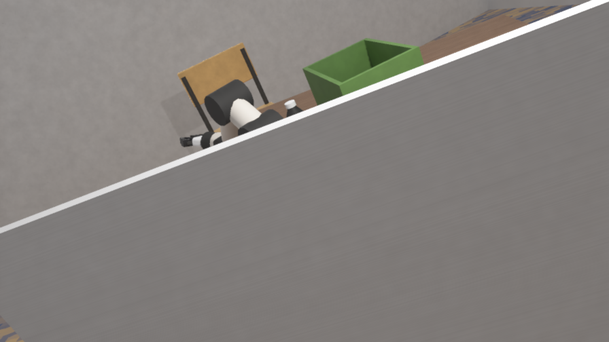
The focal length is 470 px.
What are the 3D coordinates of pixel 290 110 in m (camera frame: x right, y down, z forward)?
(-0.039, -0.169, 1.297)

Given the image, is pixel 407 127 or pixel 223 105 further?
pixel 223 105

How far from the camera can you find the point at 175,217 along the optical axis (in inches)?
20.66

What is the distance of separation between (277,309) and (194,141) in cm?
98.8

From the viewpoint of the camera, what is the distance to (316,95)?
1276 millimetres

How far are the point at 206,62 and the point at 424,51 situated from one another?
1381 mm

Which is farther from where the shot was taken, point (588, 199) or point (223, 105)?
point (223, 105)

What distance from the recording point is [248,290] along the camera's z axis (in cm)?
57.0

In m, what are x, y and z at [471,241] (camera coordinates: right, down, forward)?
(0.192, 0.081, 0.538)

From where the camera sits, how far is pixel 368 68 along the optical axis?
1321mm

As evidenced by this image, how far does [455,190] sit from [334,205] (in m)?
0.132

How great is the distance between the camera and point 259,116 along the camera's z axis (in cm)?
110.8

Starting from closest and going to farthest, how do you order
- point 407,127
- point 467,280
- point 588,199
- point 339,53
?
point 407,127 → point 588,199 → point 467,280 → point 339,53

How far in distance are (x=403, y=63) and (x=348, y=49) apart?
28.9 centimetres

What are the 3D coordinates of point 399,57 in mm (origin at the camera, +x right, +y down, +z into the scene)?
(208, -250, 1026)

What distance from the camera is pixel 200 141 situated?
1469 millimetres

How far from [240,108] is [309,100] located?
683 millimetres

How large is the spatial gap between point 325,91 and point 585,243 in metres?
0.733

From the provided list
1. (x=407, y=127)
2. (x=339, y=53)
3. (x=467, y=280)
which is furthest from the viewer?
(x=339, y=53)

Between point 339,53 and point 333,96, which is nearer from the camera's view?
point 333,96

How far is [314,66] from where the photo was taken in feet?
4.189

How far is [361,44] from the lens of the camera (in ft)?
4.243

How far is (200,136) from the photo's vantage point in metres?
1.500
